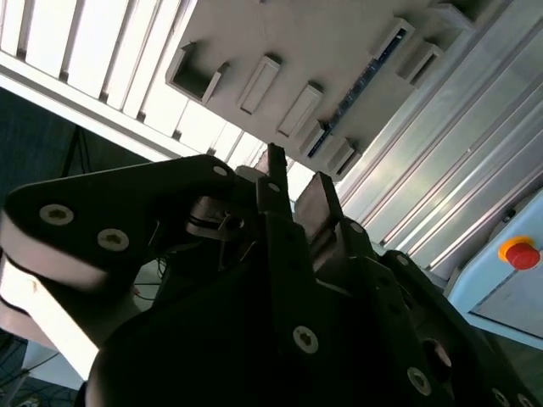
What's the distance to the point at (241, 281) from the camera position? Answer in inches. About 3.2 in from the camera.
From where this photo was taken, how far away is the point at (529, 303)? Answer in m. About 0.424 m from the camera.
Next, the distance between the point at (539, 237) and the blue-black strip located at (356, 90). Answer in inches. approx 10.5 in
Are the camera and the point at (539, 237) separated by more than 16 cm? Yes.
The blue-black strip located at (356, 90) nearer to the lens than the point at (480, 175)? Yes.
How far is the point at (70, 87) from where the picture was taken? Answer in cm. 33.1 cm, roughly.
